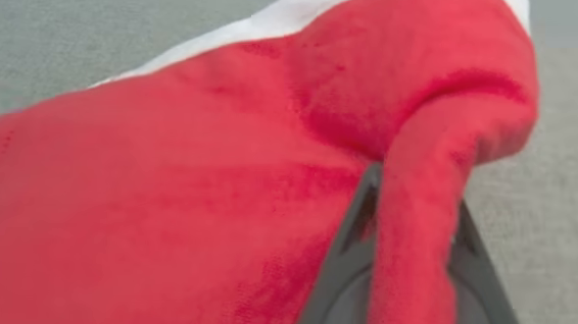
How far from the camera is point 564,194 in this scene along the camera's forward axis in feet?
0.57

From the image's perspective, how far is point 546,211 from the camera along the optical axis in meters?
0.17

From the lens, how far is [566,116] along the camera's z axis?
207mm

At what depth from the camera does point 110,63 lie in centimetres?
22.9

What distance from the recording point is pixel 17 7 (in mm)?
266
